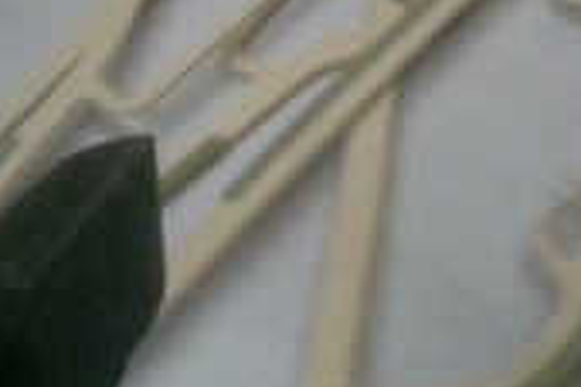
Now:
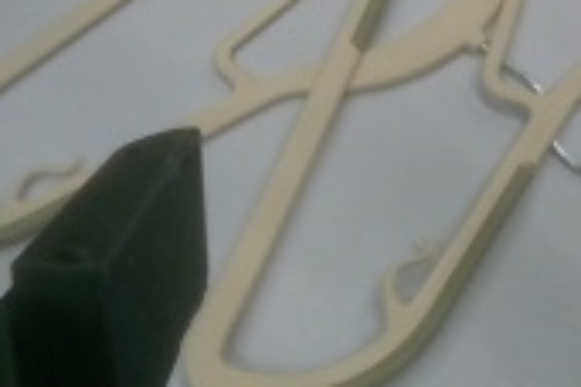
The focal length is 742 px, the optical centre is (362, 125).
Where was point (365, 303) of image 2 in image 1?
[511, 274]
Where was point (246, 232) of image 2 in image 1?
[332, 232]
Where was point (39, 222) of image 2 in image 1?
hidden
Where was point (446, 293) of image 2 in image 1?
out of view
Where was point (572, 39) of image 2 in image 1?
out of view
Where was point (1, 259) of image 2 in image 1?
hidden
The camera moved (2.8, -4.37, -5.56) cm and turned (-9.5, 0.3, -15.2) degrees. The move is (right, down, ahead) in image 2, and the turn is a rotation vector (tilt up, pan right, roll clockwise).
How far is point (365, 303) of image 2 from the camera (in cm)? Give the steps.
Match in image 1: (511, 274)
Lens distortion: small
Without the rotation = (511, 274) rotated by (9.5, -0.3, 15.2) degrees = (476, 183)
Shift in y = 183 − 303 = -120 px
Pixels from centre = 183 − 125 = 58 px
Depth = (focal length × move down − pixels from centre × move ahead) / shift = (742 × (-4.37) − 58 × (-5.56)) / (-120) = (-3242.54 − (-322.48)) / (-120) = -2920.06 / (-120) = 24.3 cm
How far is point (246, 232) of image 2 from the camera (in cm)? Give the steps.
Match in image 1: (332, 232)
Lens distortion: small
Without the rotation = (332, 232) rotated by (9.5, -0.3, 15.2) degrees = (318, 98)
Shift in y = 98 − 232 = -134 px
Pixels from centre = 98 − 125 = -27 px
Depth = (focal length × move down − pixels from centre × move ahead) / shift = (742 × (-4.37) − (-27) × (-5.56)) / (-134) = (-3242.54 − 150.12) / (-134) = -3392.66 / (-134) = 25.3 cm
